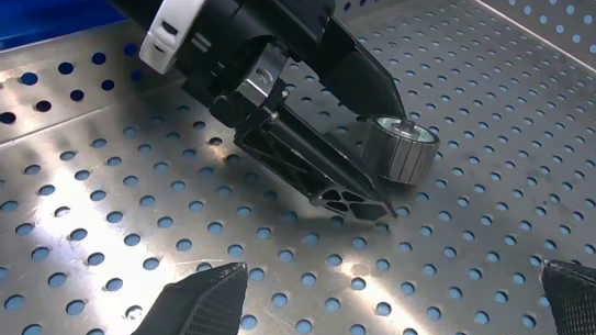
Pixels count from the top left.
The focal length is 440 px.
To grasp the metal roller at (401, 149), the gripper must open about 3.4 cm.
Looking through the camera, the metal roller at (401, 149) is about 20.9 cm away.
